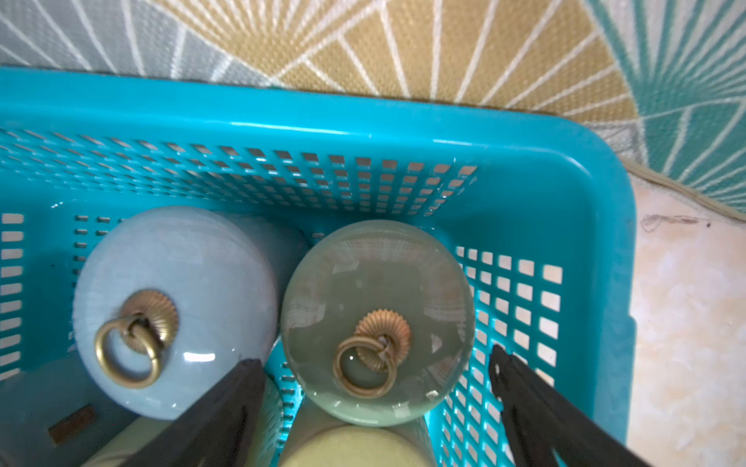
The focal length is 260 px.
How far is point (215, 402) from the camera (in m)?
0.073
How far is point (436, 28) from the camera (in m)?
0.077
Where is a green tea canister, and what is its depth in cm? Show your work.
Position in the image: (377, 283)
Endpoints: (281, 323), (474, 323)
Size in the image = 474 - 281 = 193 px
Physical size ≈ 7.8 cm
Depth = focal length × physical size / size in the image = 260 × 7.8 / 193 = 10.5 cm
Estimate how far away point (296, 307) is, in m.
0.103
